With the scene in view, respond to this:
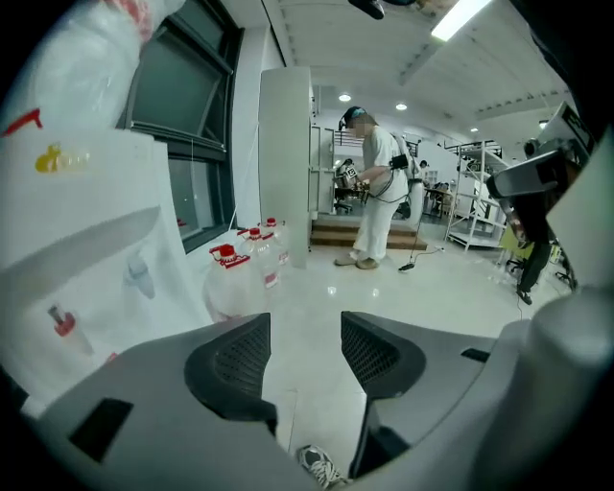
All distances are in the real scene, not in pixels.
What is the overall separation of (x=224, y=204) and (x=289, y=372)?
56.37 inches

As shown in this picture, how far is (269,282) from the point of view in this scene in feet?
3.00

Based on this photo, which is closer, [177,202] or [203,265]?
[203,265]

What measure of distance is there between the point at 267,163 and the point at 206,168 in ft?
2.07

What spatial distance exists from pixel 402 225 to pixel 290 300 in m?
2.58

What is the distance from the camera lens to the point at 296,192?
121.1 cm

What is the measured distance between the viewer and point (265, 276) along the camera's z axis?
2.874 feet

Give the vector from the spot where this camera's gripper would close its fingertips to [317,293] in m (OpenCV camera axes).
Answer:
(0.080, 0.345, 1.008)

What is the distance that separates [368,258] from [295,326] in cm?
107.4

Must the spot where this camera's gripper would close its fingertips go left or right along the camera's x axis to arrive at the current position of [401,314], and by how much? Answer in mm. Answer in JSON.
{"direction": "right", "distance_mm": 683}

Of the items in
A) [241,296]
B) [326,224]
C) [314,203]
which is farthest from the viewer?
[326,224]

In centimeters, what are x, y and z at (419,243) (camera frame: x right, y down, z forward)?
(183.3, -1.5, 199.4)

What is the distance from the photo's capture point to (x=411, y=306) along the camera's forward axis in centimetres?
94.0

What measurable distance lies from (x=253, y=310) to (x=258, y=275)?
168 mm

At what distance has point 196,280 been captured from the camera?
0.62 m

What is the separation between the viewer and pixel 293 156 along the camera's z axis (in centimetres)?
110.4

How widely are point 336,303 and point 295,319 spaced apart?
0.33 meters

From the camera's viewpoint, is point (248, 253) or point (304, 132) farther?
point (304, 132)

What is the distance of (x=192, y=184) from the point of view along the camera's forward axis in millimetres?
1184

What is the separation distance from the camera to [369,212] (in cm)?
134.2

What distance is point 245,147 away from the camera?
1093 millimetres

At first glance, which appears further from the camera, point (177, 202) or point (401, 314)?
point (177, 202)

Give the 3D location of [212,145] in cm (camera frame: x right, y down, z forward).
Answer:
(-74.2, -78.6, 90.3)

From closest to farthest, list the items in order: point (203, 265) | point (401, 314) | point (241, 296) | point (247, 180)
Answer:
point (241, 296), point (203, 265), point (401, 314), point (247, 180)

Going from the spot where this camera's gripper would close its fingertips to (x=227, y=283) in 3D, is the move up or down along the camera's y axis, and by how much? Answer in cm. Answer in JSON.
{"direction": "down", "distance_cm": 10.9}

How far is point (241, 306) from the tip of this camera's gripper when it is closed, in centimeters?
59.7

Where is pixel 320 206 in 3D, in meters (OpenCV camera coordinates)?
(0.165, -0.415, 1.572)
